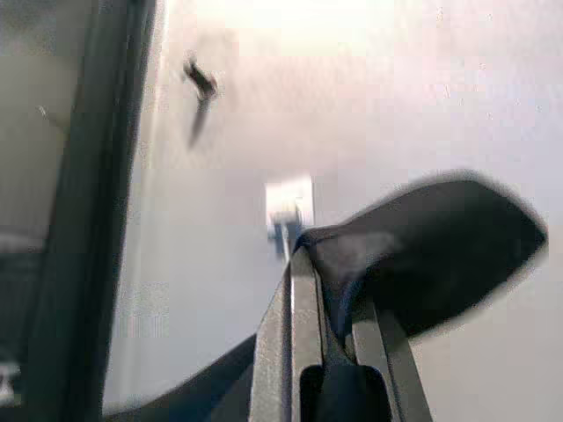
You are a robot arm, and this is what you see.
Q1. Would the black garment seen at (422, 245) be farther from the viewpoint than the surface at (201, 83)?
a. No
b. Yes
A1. a.

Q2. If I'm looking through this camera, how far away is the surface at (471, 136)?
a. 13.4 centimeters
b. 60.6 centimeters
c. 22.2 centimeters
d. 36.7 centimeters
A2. d.

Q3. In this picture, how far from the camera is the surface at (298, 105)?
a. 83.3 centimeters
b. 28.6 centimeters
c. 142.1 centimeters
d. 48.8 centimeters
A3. d.

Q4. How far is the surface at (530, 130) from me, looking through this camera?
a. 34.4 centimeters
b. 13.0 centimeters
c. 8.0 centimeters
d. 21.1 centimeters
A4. a.

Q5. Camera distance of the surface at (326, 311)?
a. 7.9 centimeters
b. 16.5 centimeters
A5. a.

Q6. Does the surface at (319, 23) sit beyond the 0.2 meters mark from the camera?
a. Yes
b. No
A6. a.

